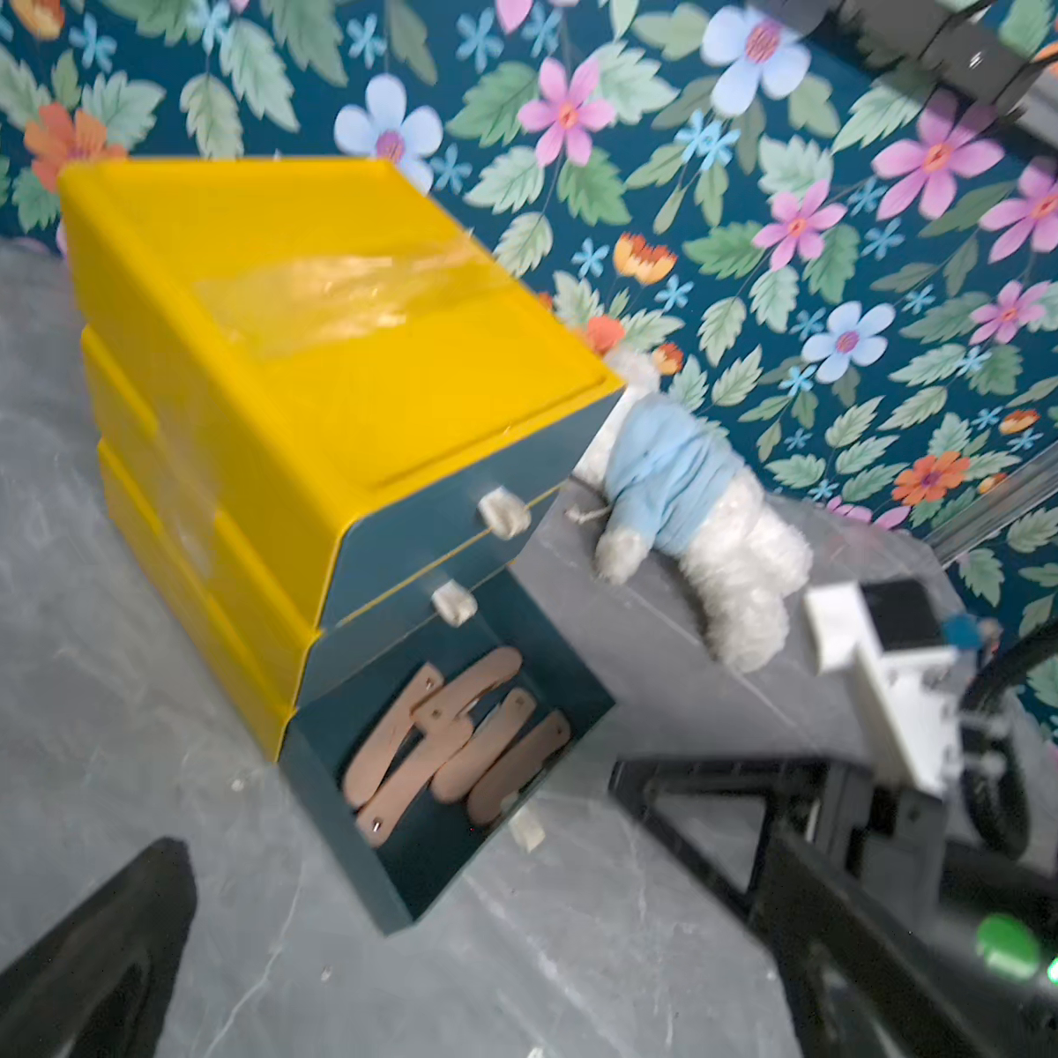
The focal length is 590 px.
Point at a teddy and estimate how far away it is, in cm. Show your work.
Position in the image: (662, 465)
Endpoints: (609, 581), (740, 458)
Apparent span = sqrt((740 - 609)^2 + (581 - 458)^2) = 180 px
Actual span ≈ 15.7 cm
Depth = focal length * actual span / apparent span = 590 * 15.7 / 180 = 51.5 cm
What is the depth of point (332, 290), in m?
0.258
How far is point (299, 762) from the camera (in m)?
0.323
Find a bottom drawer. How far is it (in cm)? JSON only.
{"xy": [421, 868], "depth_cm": 34.7}
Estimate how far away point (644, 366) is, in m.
0.586
